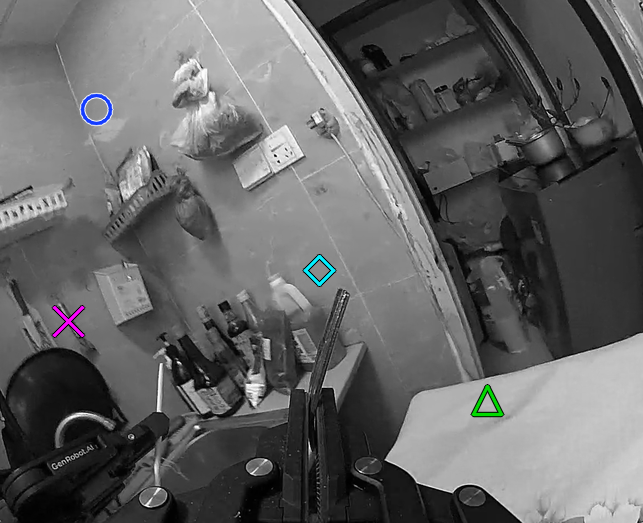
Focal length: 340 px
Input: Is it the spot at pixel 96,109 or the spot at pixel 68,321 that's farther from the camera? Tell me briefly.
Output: The spot at pixel 96,109 sits farther back.
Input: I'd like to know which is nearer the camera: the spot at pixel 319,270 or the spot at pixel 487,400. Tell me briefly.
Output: The spot at pixel 487,400 is the nearer one.
